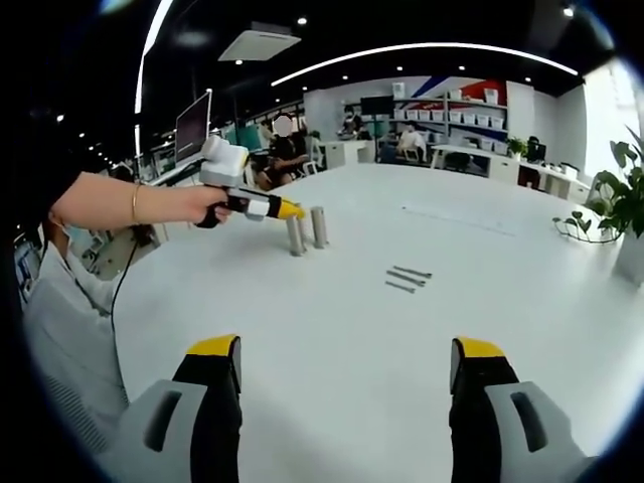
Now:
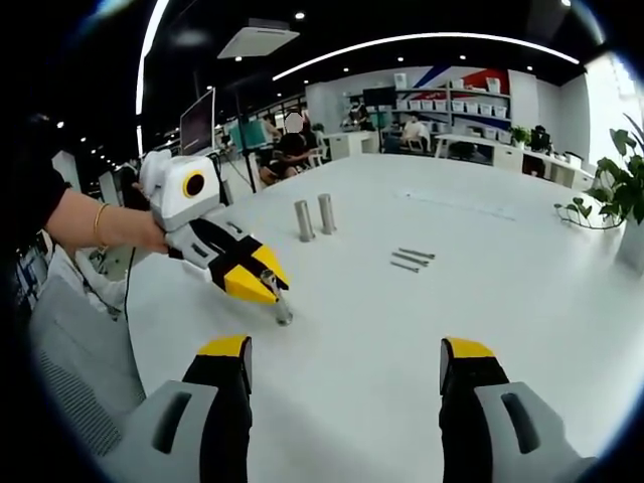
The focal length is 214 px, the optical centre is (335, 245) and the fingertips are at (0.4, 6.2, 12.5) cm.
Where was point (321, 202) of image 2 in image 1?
[313, 215]
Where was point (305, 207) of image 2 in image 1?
[296, 220]
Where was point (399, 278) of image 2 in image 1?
[394, 298]
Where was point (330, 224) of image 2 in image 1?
[322, 239]
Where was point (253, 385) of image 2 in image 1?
[242, 385]
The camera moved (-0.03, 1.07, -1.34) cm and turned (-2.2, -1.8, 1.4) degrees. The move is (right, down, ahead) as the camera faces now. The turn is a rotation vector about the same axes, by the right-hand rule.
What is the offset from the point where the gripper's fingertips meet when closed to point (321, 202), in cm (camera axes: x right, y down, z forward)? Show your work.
Same point in image 1: (313, 215)
Lens distortion: small
With the camera's turn undone = (313, 215) rotated by (2.2, 1.8, -1.4) degrees = (319, 207)
Disparity in y = 207 − 202 = 5 px, too small to triangulate
Depth ≈ 33.2 cm
Right of the camera ≈ -2.3 cm
Down from the camera ≈ -6.8 cm
Offset = (right, down, depth) − fingertips = (-2.3, -6.8, 33.2) − (0.4, 6.2, 12.5) = (-2.7, -13.0, 20.7) cm
Is that point where the fingertips would close? no
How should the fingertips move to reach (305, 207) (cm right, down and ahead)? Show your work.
Same point in image 1: (296, 220)
Lens distortion: small
With the camera's turn undone = (296, 220) rotated by (2.2, 1.8, -1.4) degrees = (302, 213)
Disparity in y = 213 − 207 = 6 px, too small to triangulate
Depth ≈ 32.3 cm
Right of the camera ≈ -4.7 cm
Down from the camera ≈ -5.9 cm
Offset = (right, down, depth) − fingertips = (-4.7, -5.9, 32.3) − (0.4, 6.2, 12.5) = (-5.1, -12.1, 19.8) cm
Is that point where the fingertips would close? no
